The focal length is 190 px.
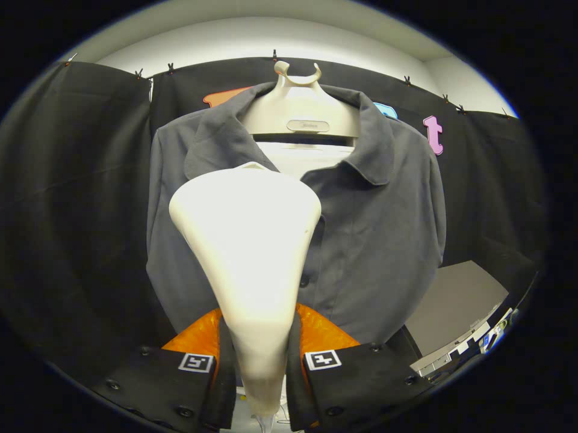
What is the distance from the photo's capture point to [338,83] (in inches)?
29.26

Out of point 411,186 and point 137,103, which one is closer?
point 411,186

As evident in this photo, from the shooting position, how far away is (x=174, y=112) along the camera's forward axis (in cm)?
68.1

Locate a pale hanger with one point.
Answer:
(300, 114)

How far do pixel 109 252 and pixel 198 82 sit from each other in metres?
1.01

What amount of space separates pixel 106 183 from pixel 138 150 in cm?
25.6

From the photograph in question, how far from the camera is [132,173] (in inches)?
25.34

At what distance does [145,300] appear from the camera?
66.8cm

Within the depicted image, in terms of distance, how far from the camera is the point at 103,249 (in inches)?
19.25

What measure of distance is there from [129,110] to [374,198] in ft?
3.44

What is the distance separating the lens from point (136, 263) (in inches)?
26.05

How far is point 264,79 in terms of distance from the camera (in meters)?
0.70

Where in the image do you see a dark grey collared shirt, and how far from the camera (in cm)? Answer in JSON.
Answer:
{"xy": [376, 240], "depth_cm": 22.1}

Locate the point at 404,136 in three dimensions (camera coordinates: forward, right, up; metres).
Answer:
(0.223, 0.175, 0.132)

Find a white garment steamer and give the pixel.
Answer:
[249, 240]

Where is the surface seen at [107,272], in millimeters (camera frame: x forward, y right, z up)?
(491, -730, -269)

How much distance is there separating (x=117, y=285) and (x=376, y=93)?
169.6 centimetres

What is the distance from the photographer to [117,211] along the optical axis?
1.887 feet

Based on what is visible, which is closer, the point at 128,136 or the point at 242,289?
the point at 242,289
